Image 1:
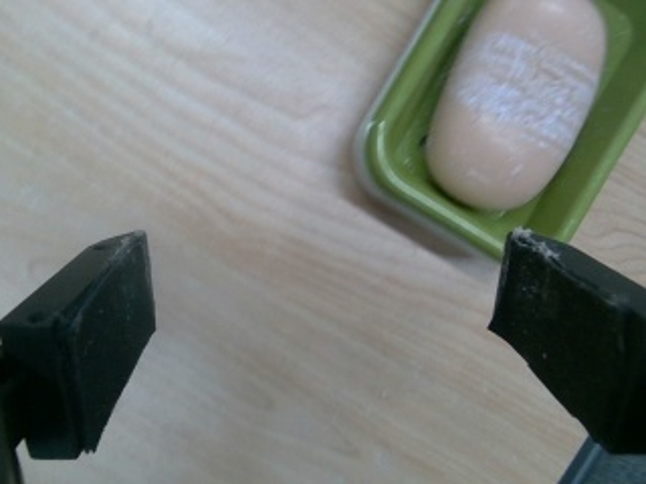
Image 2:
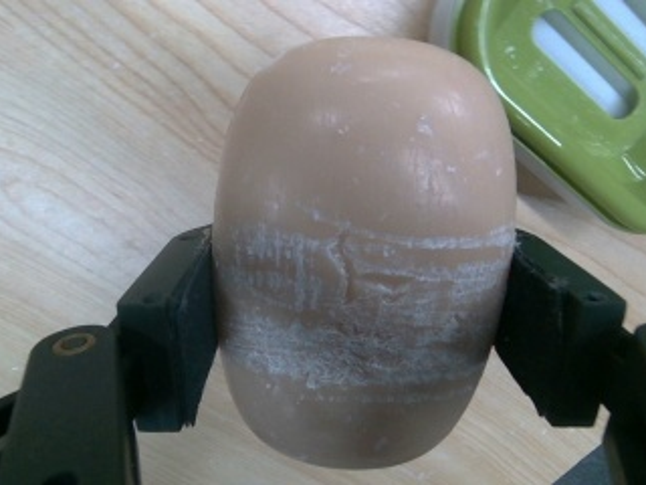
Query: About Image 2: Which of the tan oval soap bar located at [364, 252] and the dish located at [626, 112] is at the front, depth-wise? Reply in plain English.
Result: Comparing the tan oval soap bar located at [364, 252] and the dish located at [626, 112], the smaller distance from the camera belongs to the tan oval soap bar.
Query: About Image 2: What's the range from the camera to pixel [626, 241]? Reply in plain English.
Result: Seen from the camera, pixel [626, 241] lies at a depth of 158 mm.
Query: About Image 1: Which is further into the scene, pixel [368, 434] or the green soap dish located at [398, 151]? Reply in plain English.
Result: Of the pair pixel [368, 434] and the green soap dish located at [398, 151], the one farther out is pixel [368, 434].
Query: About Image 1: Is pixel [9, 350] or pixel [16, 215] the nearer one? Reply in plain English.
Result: Measured from the camera, the closer of pixel [9, 350] and pixel [16, 215] is pixel [9, 350].
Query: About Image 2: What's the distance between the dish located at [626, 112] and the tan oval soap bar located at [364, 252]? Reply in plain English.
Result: The tan oval soap bar located at [364, 252] lies at a distance from the dish located at [626, 112] of about 117 mm.
